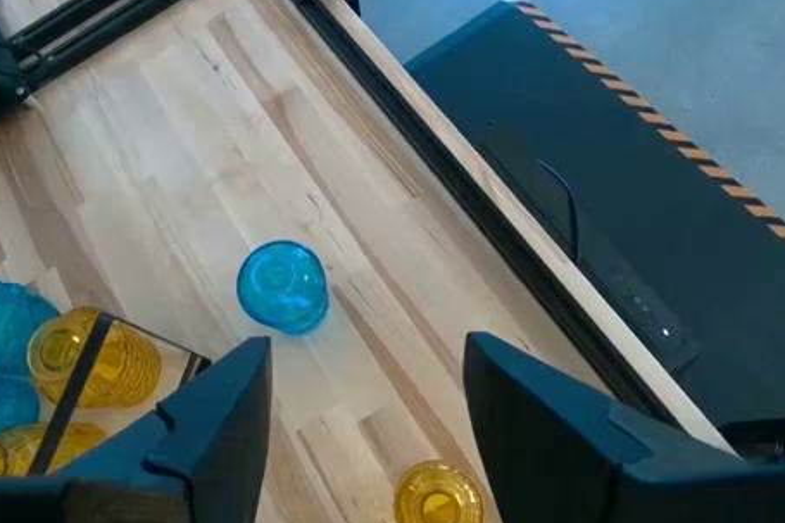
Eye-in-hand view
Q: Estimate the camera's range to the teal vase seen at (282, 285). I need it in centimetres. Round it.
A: 42 centimetres
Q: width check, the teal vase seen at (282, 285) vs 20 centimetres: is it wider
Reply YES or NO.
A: NO
